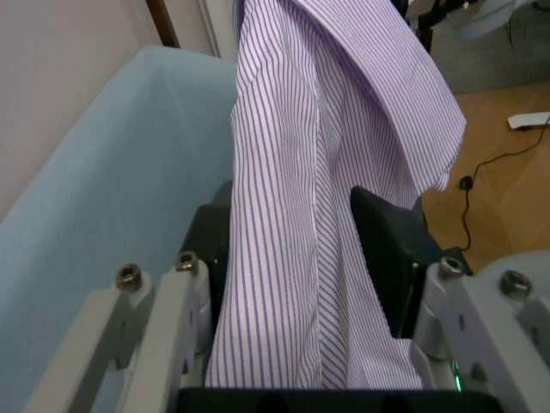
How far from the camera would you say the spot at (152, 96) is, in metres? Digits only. 0.722
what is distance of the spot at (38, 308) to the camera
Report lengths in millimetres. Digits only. 454
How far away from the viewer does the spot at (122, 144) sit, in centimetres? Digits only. 63.3
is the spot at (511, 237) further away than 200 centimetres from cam No.
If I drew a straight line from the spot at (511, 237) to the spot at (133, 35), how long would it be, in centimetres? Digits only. 139.9
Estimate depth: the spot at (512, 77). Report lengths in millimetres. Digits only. 1402
